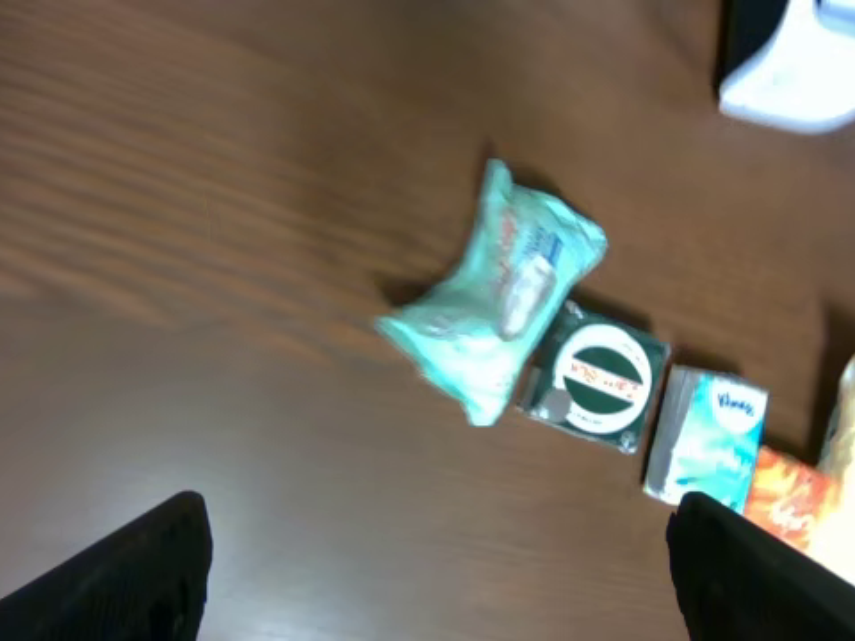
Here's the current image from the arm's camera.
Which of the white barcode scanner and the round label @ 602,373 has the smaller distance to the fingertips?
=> The round label.
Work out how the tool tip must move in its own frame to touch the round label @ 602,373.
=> 0.087 meters right, then 0.083 meters down, then 0.187 meters forward.
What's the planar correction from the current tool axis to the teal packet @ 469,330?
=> 0.016 meters right, then 0.050 meters down.
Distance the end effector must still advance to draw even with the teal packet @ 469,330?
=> 0.171 meters.
